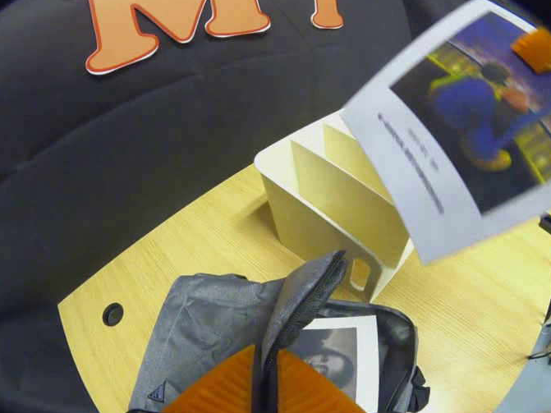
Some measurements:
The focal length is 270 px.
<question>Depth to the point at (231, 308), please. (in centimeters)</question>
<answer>37.0 centimeters.</answer>
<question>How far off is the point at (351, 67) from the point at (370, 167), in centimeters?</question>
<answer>51.2 centimeters.</answer>
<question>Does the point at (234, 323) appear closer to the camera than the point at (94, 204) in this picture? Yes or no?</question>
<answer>Yes.</answer>
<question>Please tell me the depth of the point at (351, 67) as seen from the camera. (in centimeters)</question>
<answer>71.1 centimeters.</answer>
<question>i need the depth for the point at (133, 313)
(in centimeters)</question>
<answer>41.9 centimeters.</answer>
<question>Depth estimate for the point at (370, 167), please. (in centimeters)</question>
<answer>44.4 centimeters.</answer>
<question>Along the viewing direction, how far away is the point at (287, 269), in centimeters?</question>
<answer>46.0 centimeters.</answer>
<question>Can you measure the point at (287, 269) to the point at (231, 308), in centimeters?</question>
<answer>13.5 centimeters.</answer>
